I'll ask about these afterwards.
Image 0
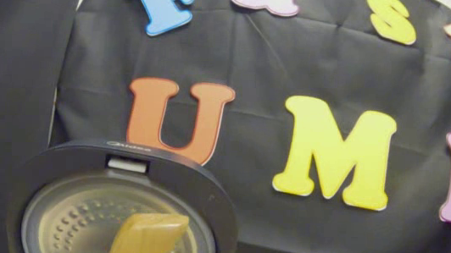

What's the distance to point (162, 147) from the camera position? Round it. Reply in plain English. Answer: Depth: 0.75 m.
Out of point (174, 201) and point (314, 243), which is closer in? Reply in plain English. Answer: The closer one is point (174, 201).
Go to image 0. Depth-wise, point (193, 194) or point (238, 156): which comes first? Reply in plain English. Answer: Point (193, 194) is closest.
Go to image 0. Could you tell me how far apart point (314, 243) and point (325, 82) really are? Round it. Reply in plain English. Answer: roughly 0.52 m
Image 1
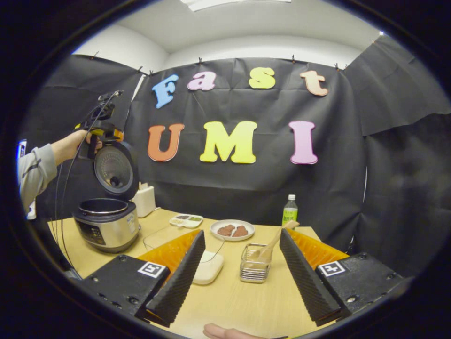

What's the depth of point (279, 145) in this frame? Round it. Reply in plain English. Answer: 0.86 m from the camera.
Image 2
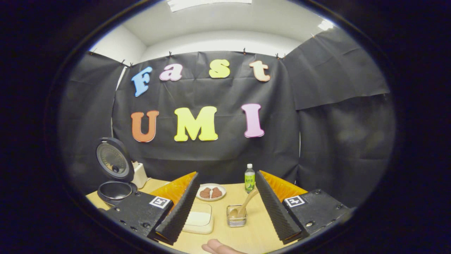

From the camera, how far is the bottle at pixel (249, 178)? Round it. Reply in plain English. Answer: Roughly 0.60 m from the viewpoint.
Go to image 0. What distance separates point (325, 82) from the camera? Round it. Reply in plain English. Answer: 0.80 m from the camera.
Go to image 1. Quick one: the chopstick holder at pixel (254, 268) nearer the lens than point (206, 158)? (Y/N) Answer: Y
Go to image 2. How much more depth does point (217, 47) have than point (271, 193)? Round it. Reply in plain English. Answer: About 0.92 m further away.
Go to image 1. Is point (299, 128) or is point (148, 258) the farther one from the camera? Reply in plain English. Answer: Point (299, 128).
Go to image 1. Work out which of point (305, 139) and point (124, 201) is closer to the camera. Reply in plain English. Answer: Point (124, 201) is closest.
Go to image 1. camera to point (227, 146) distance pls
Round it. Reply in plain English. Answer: I'd say 0.95 m.
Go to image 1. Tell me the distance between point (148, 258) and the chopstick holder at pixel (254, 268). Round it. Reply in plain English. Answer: About 0.33 m, straight-line.
